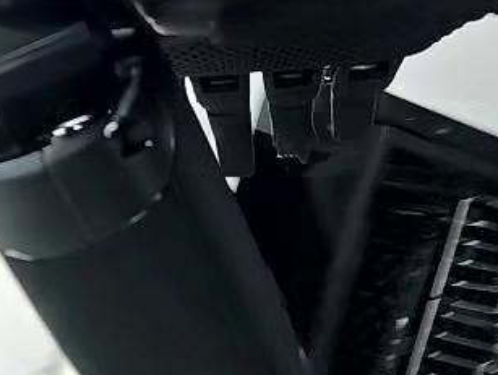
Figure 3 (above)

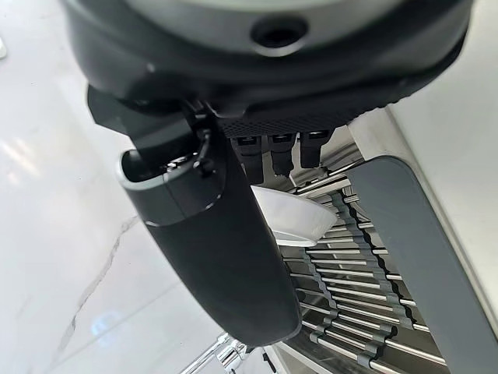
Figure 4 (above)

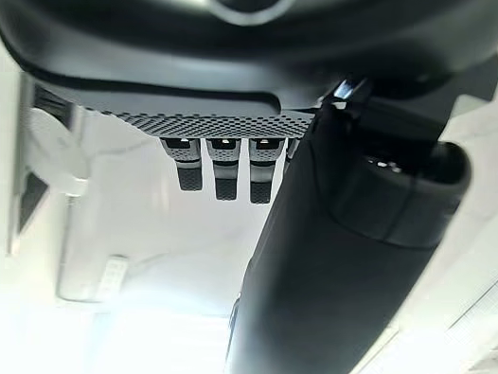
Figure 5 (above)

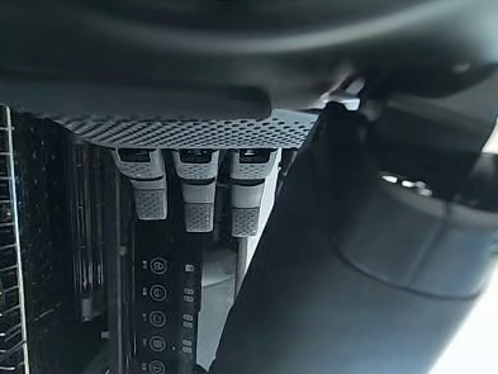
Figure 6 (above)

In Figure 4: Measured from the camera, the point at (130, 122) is 51 millimeters away.
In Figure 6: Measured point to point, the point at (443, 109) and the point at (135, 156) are 120 millimeters apart.
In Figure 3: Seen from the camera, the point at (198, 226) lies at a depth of 62 millimeters.
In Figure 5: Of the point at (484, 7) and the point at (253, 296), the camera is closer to the point at (484, 7).
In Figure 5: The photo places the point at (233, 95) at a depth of 59 millimeters.
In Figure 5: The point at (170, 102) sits 63 millimeters from the camera.
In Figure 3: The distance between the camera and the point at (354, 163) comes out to 355 millimeters.
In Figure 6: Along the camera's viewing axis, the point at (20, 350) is 341 millimeters out.
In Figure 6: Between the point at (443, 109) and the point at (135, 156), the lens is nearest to the point at (443, 109).
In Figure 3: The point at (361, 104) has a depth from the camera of 134 millimeters.
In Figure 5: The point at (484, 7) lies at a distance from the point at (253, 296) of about 71 millimeters.
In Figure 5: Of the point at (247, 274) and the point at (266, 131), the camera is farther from the point at (266, 131).
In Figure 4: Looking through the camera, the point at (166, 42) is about 39 millimeters away.
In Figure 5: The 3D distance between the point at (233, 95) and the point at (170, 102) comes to 15 millimeters.
